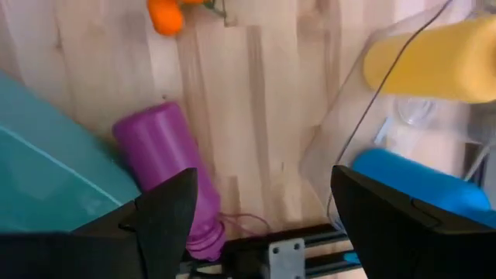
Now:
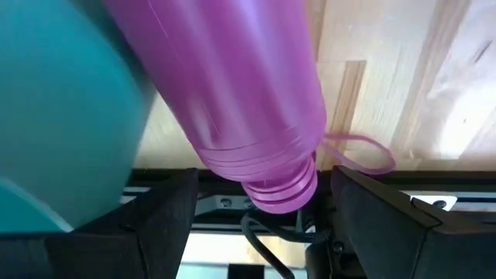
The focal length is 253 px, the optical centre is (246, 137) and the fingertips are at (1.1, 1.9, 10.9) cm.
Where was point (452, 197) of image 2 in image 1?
[302, 240]
